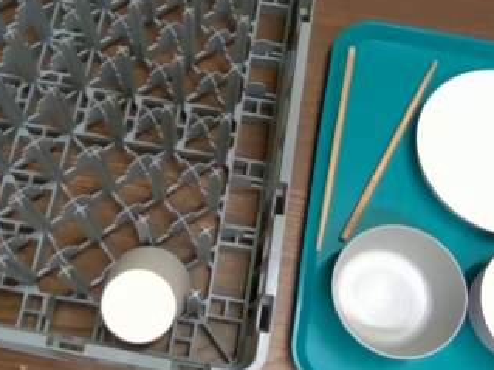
The camera is separated from the small cup located at <147, 284> by 0.373m.
The estimated distance from the small cup located at <147, 284> to the dish rack located at <27, 119> is 0.251m.
The bowl located at <398, 284> sits 0.486m from the camera.
The dish rack is at a depth of 0.512m.
The width across the bowl located at <398, 284> works out to 0.116m.
